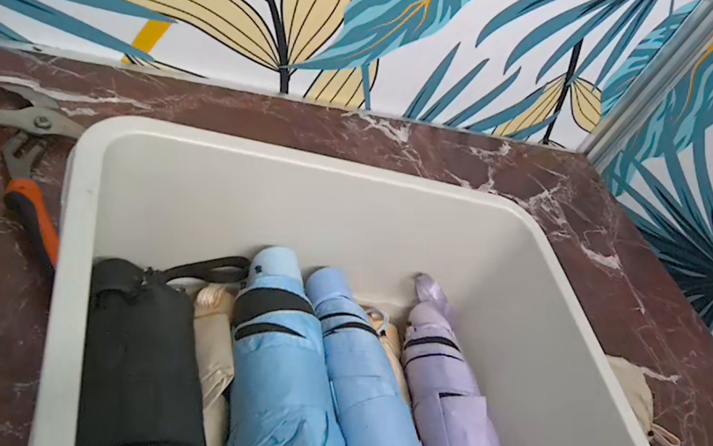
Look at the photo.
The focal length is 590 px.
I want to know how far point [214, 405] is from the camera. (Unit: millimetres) approximately 318 millimetres
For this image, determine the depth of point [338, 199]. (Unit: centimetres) approximately 36.2 centimetres
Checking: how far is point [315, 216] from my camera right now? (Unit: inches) approximately 14.5 inches
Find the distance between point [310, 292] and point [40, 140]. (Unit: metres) approximately 0.232 metres
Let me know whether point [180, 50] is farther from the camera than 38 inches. no
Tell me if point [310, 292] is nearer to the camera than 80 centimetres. yes
